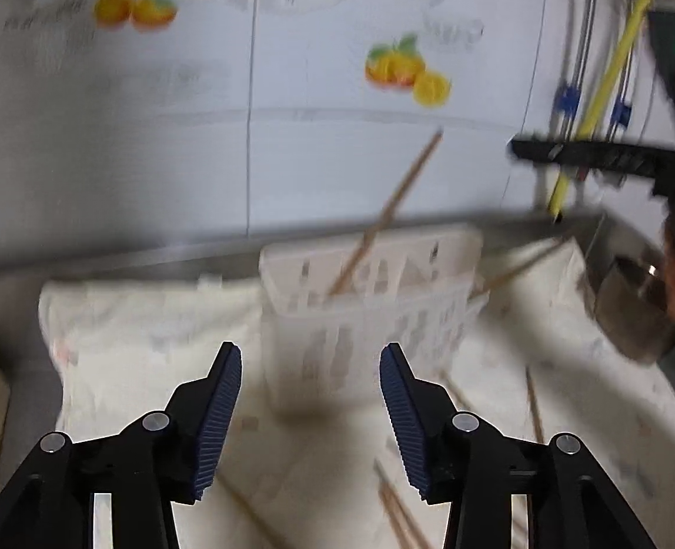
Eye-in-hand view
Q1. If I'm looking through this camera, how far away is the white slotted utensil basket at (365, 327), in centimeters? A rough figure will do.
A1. The depth of the white slotted utensil basket at (365, 327) is 24 centimeters.

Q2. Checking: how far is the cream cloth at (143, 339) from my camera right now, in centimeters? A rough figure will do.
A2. In camera coordinates, the cream cloth at (143, 339) has a depth of 29 centimeters.

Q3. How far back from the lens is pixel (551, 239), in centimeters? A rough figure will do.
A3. The z-distance from the camera to pixel (551, 239) is 50 centimeters.

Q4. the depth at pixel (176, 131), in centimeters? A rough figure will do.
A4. The camera sees pixel (176, 131) at a depth of 25 centimeters.

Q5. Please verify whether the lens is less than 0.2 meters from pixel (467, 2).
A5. Nope.

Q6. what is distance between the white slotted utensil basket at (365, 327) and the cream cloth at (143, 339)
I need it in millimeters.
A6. The direct distance between the white slotted utensil basket at (365, 327) and the cream cloth at (143, 339) works out to 205 millimeters.

